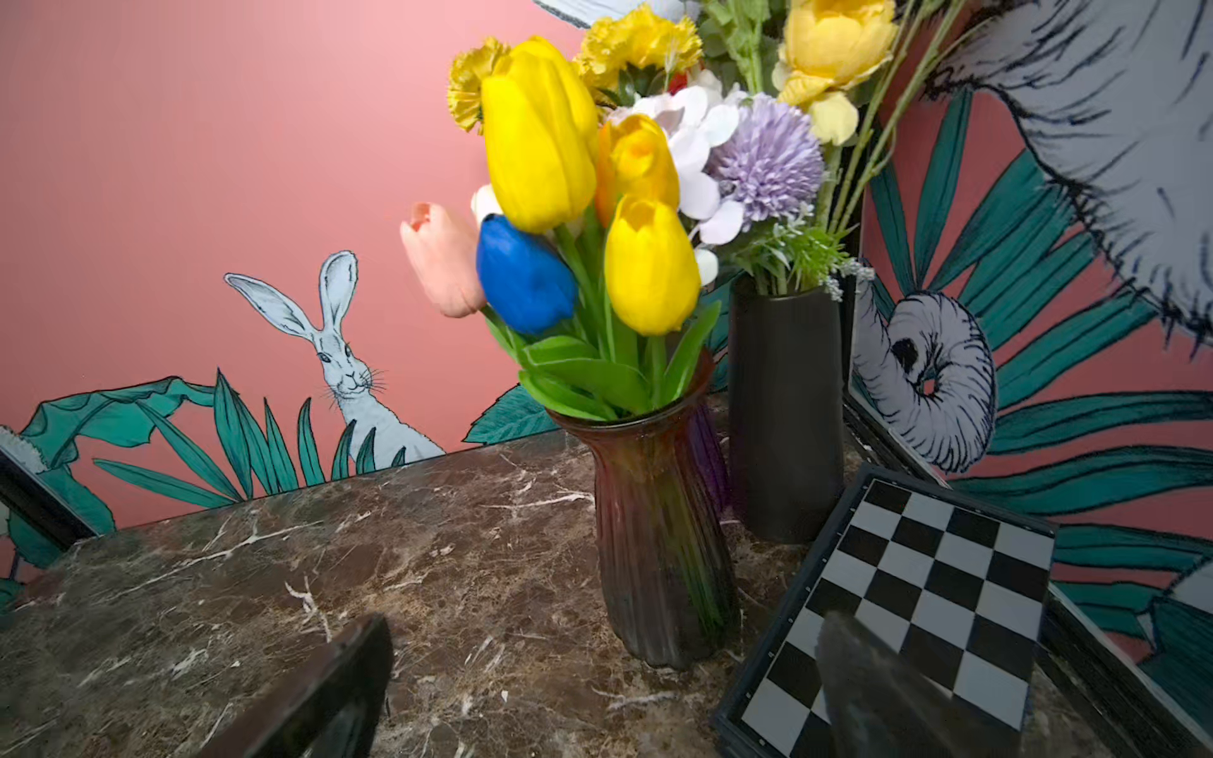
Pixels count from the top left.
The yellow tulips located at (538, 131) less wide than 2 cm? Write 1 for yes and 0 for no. 0
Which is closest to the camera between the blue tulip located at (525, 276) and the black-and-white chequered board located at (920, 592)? the blue tulip
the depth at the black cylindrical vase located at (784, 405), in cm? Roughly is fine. 32 cm
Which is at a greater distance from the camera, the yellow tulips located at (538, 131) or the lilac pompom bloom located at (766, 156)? the lilac pompom bloom
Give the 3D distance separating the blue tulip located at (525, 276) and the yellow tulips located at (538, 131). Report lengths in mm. 46 mm
